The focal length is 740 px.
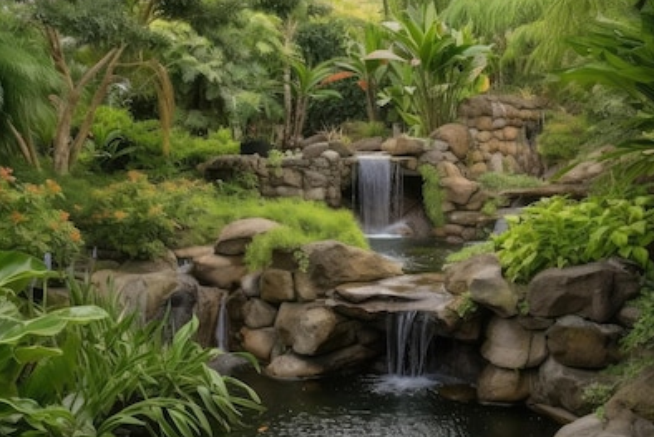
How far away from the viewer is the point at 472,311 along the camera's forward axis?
17.8 ft

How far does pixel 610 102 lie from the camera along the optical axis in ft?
27.9

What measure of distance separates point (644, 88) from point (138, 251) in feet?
15.4

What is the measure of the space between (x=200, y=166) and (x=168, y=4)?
255 cm

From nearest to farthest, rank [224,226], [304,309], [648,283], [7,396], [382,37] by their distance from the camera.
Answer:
1. [7,396]
2. [648,283]
3. [304,309]
4. [224,226]
5. [382,37]

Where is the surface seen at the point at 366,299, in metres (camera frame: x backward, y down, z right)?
(-6.19, 0.69, 0.33)

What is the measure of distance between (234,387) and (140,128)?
633 centimetres

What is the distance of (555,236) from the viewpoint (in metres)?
5.05

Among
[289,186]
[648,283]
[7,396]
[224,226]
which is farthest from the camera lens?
[289,186]

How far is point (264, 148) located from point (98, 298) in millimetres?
7521

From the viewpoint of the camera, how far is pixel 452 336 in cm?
578

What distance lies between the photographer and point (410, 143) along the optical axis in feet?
39.1

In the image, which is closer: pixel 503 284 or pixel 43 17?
pixel 503 284

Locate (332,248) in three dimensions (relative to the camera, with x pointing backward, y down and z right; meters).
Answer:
(-6.61, 0.27, 0.05)

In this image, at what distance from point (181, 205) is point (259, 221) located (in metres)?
0.93

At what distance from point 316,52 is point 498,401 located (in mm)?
12180

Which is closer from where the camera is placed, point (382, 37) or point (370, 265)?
point (370, 265)

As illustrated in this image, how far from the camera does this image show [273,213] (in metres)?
8.23

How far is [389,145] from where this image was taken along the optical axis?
12.1 meters

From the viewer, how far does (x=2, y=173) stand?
20.5 ft

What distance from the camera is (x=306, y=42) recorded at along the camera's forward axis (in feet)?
53.0

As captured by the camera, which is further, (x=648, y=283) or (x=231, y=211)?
(x=231, y=211)

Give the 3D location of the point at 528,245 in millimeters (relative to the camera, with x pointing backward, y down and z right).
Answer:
(-5125, 187, 1418)
